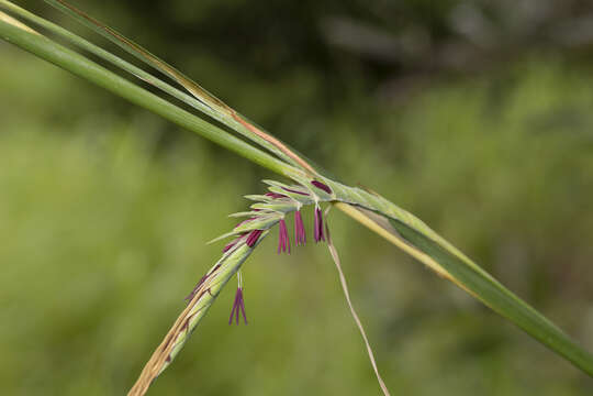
Query: Quick one: depth of the inflorescence @ column 269, row 219?
(a) 5.4 cm
(b) 11.3 cm
(c) 1.2 cm
(d) 2.6 cm
Result: (b) 11.3 cm
Query: How far is the purple flower part @ column 299, row 229 from me, looking through this camera?
(a) 12.3 cm
(b) 6.8 cm
Result: (a) 12.3 cm
Query: The stamen @ column 319, row 226 is how far from the camera?
(a) 6.4 cm
(b) 1.7 cm
(c) 3.3 cm
(d) 12.4 cm
Result: (d) 12.4 cm
